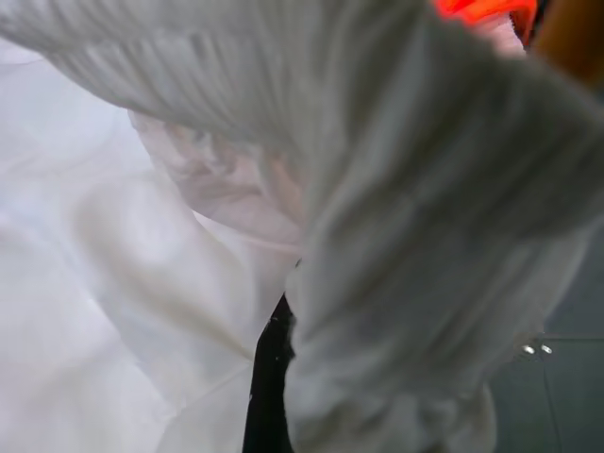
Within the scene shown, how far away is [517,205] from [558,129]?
23 mm

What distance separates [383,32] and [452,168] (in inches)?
1.34

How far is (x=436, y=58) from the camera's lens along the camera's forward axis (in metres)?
0.08

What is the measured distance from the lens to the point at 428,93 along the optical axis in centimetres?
8.9

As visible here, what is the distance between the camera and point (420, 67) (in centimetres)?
8.8

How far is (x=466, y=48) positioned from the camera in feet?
0.28

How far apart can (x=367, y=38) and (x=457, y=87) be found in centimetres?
2.5

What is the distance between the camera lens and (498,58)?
84mm

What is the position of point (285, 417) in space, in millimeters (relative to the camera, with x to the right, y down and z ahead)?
(-2, 31, 61)

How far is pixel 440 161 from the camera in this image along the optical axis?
86 mm

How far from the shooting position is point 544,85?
0.262ft

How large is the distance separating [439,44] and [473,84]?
0.82 inches

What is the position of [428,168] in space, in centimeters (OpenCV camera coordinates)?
(3.1, -1.4, 8.8)

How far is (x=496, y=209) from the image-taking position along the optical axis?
0.08 metres

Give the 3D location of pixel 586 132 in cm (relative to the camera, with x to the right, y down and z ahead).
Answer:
(6.5, -2.2, 8.3)

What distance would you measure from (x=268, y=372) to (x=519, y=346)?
0.192 ft

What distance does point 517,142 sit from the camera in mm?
83

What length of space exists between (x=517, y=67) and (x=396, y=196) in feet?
0.13
